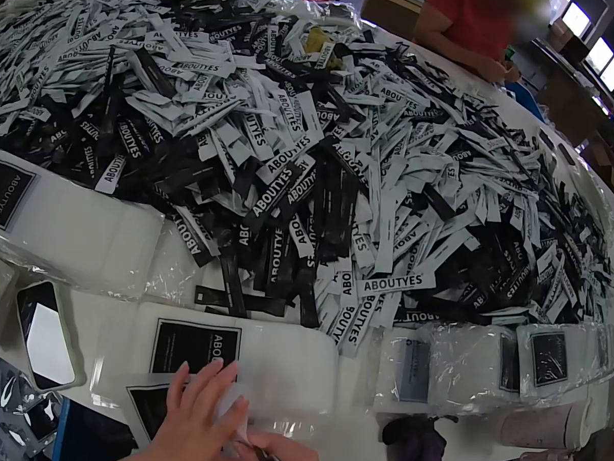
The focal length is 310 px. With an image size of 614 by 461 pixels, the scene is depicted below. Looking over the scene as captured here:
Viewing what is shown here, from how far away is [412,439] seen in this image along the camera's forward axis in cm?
34.6

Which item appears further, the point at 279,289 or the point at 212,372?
the point at 279,289

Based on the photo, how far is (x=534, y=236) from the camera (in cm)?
44.9

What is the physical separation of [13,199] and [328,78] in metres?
0.566

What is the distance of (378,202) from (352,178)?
0.051 m

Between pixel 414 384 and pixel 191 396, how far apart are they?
287 millimetres

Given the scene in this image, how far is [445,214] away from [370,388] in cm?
27.3

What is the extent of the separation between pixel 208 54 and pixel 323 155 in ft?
0.906

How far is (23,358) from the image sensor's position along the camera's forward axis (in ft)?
0.853

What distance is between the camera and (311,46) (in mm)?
577

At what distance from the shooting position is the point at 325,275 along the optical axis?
0.425m

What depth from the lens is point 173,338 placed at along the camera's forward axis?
12.85 inches

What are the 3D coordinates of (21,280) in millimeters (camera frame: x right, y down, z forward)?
(-398, 70, 298)

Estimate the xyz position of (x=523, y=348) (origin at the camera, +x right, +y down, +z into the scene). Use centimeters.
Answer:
(34.9, 17.5, 37.6)

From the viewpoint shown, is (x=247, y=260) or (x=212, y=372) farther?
(x=247, y=260)

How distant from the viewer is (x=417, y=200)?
1.551ft

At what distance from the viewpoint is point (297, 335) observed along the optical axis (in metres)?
0.355

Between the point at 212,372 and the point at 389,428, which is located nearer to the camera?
the point at 212,372

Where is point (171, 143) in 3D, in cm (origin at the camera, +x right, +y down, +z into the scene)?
(-17.9, -11.9, 38.1)

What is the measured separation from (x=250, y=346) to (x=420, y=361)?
0.770 feet

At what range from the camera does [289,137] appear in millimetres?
440
